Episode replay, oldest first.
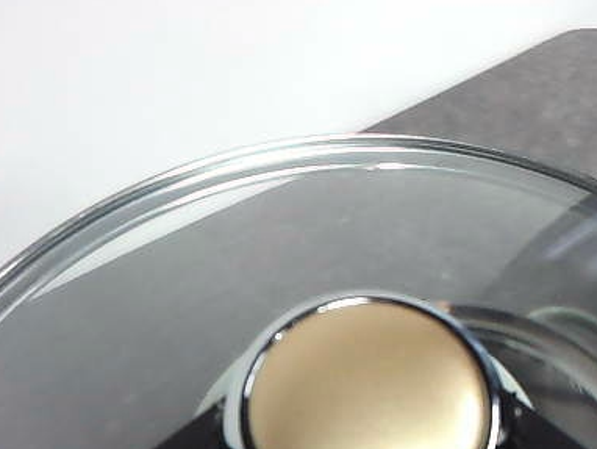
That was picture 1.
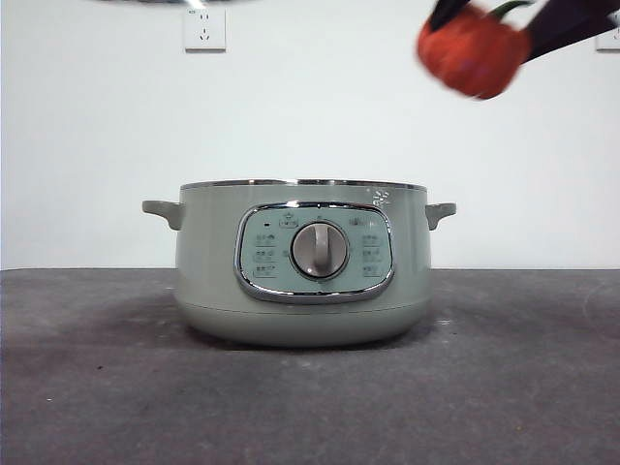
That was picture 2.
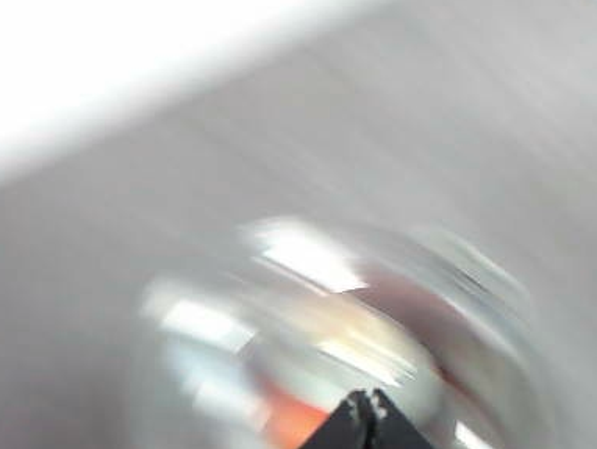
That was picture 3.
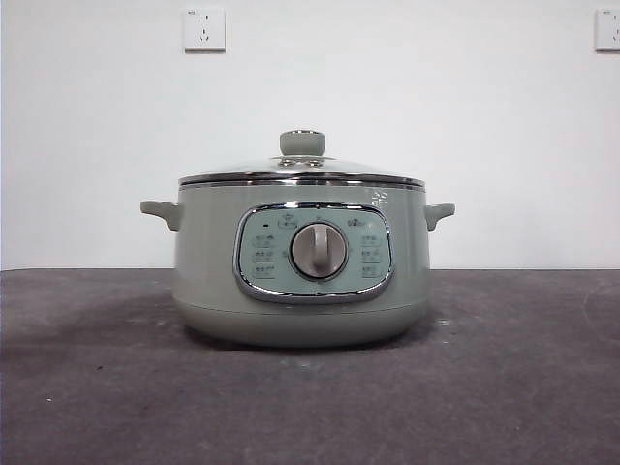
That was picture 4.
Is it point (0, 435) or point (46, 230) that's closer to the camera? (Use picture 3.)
point (0, 435)
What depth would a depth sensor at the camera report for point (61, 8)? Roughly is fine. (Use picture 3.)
around 751 millimetres
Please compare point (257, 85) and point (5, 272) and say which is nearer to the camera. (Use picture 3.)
point (5, 272)
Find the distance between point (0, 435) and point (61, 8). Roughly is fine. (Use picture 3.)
around 419 millimetres
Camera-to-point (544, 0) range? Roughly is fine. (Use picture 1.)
around 1000 millimetres
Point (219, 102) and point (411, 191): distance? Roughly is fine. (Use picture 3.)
around 259 millimetres
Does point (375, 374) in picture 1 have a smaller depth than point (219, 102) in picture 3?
yes
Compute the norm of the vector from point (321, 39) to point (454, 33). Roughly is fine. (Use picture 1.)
around 212 millimetres
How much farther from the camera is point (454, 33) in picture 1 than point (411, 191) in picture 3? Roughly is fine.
207 millimetres
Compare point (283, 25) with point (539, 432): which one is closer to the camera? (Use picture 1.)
point (539, 432)
